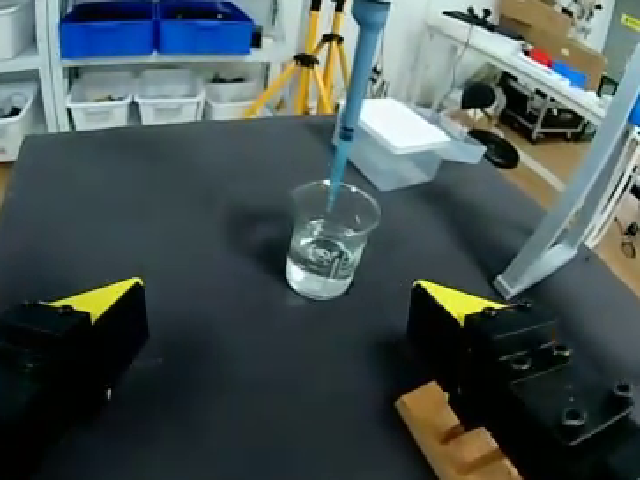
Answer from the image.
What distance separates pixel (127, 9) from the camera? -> 145.7 cm
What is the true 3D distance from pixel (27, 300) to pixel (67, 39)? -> 140.2 cm
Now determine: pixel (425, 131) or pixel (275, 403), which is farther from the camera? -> pixel (425, 131)
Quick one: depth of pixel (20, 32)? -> 102.5 cm
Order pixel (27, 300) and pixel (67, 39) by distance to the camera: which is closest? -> pixel (27, 300)
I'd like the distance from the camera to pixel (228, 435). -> 21.4 cm
